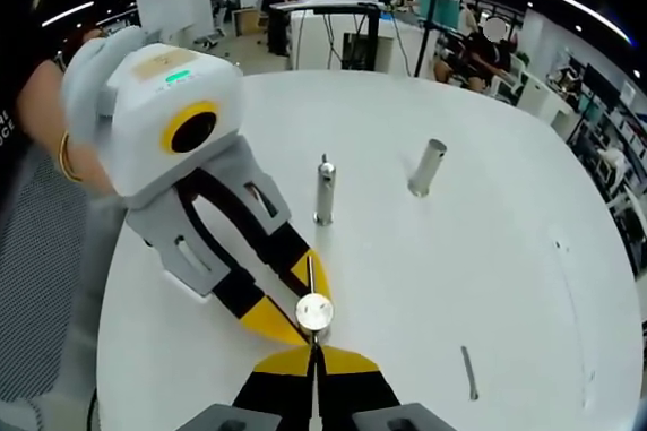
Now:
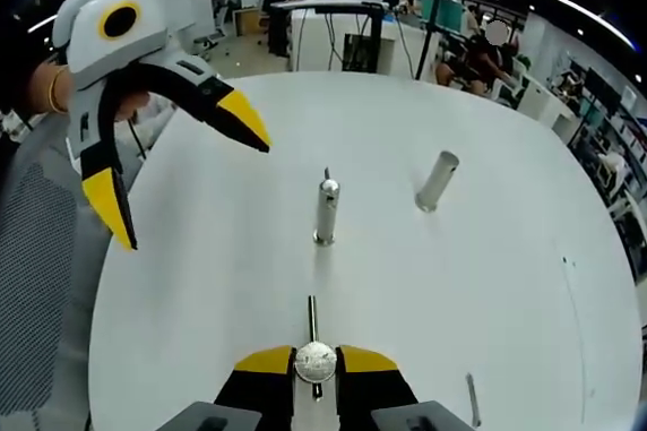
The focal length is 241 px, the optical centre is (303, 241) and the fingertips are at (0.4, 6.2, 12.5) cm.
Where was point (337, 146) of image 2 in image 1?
[335, 137]
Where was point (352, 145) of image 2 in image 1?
[348, 136]
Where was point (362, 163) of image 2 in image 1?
[358, 152]
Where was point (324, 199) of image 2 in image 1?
[322, 180]
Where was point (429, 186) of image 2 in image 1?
[420, 172]
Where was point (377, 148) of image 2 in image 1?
[371, 139]
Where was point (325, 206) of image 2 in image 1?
[323, 187]
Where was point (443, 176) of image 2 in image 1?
[432, 162]
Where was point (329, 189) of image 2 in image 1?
[326, 171]
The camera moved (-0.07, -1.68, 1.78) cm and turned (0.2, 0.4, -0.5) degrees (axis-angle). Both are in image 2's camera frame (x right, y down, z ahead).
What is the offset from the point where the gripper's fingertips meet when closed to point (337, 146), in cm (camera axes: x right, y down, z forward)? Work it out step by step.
Match in image 1: (335, 137)
Lens distortion: small
Corrected for the turn = (335, 137) rotated by (-0.2, -0.4, 0.5) degrees = (334, 138)
Shift in y = 138 - 146 = -8 px, too small to triangulate
Estimated depth: about 27.3 cm
Right of the camera: about 4.1 cm
Down from the camera: about -11.5 cm
From the fingertips = (right, down, depth) - fingertips = (4.1, -11.5, 27.3) - (0.4, 6.2, 12.5) = (3.7, -17.7, 14.8) cm
Between the fingers? no
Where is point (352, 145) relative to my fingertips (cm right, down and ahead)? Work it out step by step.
Match in image 1: (348, 136)
Lens distortion: small
Corrected for the turn = (348, 136) rotated by (-0.2, -0.4, 0.5) degrees = (347, 138)
Shift in y = 138 - 145 = -7 px, too small to triangulate
Estimated depth: about 27.5 cm
Right of the camera: about 6.0 cm
Down from the camera: about -11.8 cm
From the fingertips = (right, down, depth) - fingertips = (6.0, -11.8, 27.5) - (0.4, 6.2, 12.5) = (5.6, -18.0, 15.0) cm
Between the fingers? no
